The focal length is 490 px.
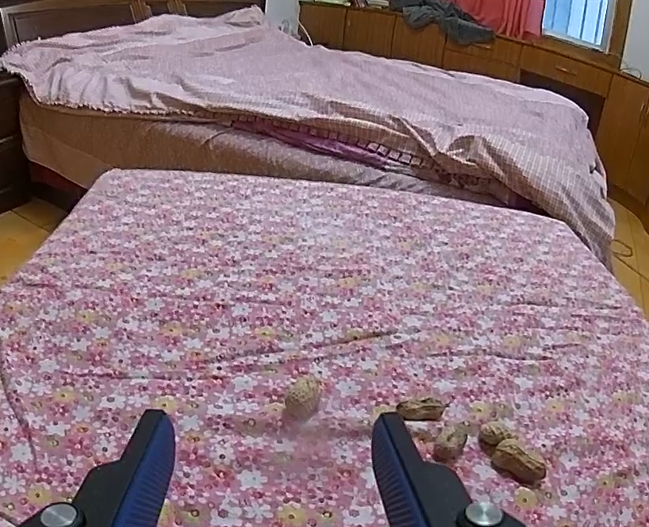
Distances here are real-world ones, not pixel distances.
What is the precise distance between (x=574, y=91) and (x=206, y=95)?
2.541m

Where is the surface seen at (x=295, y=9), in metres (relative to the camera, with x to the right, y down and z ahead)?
(-0.181, -1.925, 3.348)

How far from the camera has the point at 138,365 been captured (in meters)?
0.270

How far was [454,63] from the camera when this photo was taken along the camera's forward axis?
300.8 centimetres

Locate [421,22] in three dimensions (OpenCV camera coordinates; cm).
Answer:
(68.7, -164.0, 300.3)

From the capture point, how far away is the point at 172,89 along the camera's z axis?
49.82 inches

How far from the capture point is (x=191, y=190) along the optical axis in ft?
1.648

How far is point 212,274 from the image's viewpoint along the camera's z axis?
0.364 m

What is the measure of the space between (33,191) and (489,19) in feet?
9.967

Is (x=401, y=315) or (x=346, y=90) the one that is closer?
(x=401, y=315)

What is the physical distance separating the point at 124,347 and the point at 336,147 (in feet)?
2.691

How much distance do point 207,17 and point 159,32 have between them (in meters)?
0.536

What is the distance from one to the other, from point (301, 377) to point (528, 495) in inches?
5.55

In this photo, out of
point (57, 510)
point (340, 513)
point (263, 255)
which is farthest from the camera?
point (263, 255)

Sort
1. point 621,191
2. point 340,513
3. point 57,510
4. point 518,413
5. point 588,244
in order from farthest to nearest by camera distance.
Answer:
point 621,191, point 588,244, point 518,413, point 340,513, point 57,510

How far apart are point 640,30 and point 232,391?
11.929 feet

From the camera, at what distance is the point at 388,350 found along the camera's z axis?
0.315 meters

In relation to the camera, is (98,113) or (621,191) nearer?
(98,113)

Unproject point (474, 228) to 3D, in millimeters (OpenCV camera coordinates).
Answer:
(160, -38, 504)

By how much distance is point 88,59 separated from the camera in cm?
156.1

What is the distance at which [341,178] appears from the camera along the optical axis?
1.005 meters

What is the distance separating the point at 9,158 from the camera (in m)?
1.498
